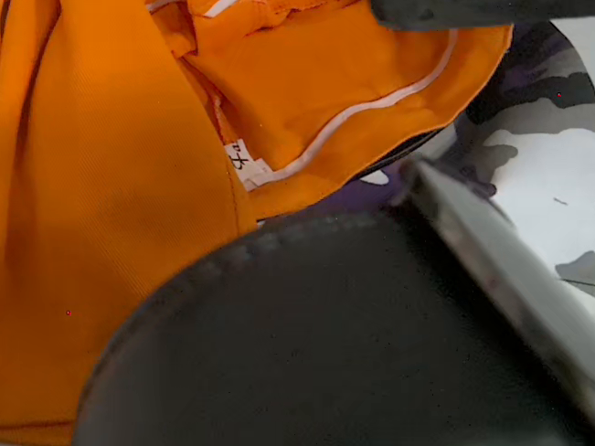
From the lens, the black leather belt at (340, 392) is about 2.6 inches away.
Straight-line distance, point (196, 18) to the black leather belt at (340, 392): 13.2 inches.
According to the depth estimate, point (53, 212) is 11.1 inches from the camera.
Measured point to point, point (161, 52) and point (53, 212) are 3.7 inches apart.
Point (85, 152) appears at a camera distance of 11.2 inches.
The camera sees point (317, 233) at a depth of 3.1 inches.
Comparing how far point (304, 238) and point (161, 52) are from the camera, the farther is point (161, 52).
